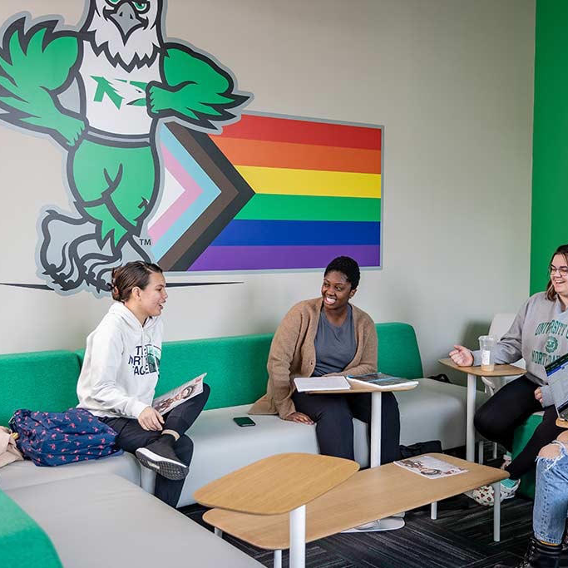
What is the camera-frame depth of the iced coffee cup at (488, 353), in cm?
393.8
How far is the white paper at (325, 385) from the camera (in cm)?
349.4
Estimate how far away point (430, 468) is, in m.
3.254
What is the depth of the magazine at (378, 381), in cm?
361.1
